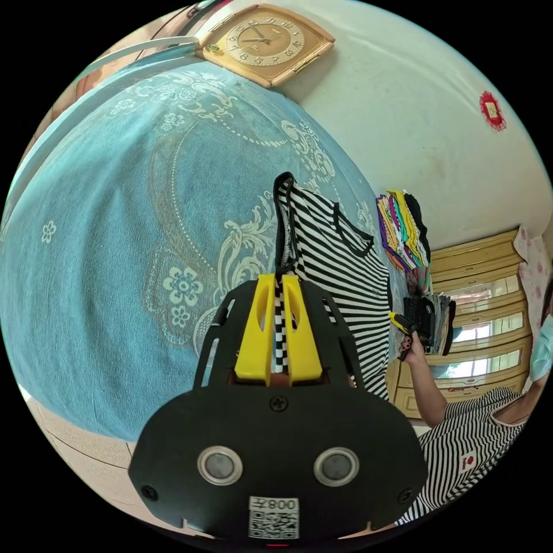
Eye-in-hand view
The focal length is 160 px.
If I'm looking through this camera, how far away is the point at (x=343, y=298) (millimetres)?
396
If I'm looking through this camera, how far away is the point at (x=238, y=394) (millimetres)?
49
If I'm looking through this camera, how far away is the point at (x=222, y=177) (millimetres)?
228
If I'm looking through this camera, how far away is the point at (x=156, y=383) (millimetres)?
126
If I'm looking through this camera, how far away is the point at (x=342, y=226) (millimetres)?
459
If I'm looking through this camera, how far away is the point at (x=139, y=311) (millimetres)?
133
